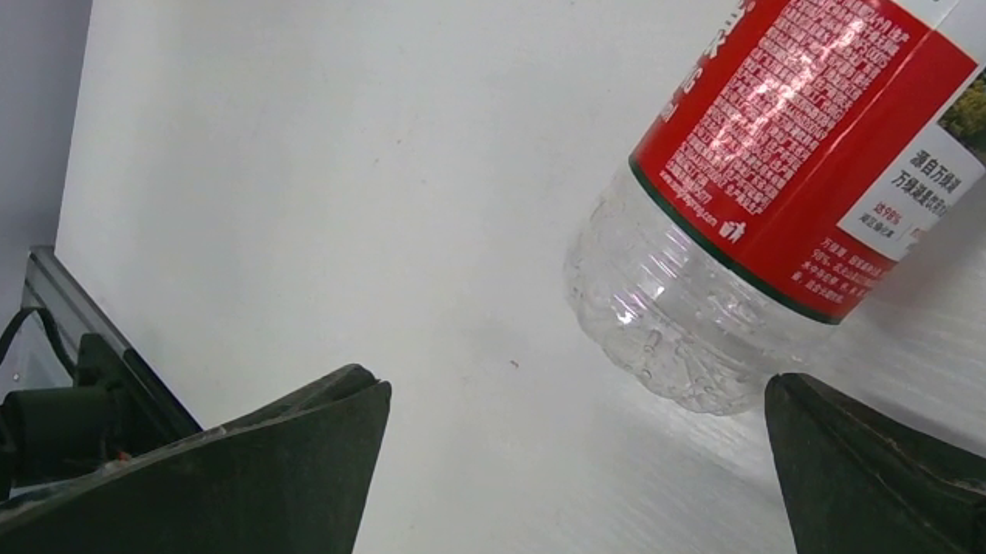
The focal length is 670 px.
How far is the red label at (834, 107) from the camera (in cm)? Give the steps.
True span ≈ 5.3 cm
Endpoints: (724, 262), (904, 11)
Span in the image = √((904 − 724)² + (262 − 11)²) = 309 px
Depth = focal length × true span / span in the image = 670 × 5.3 / 309 = 11.5 cm
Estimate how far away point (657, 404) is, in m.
0.21
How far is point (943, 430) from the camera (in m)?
0.16
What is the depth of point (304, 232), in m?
0.34
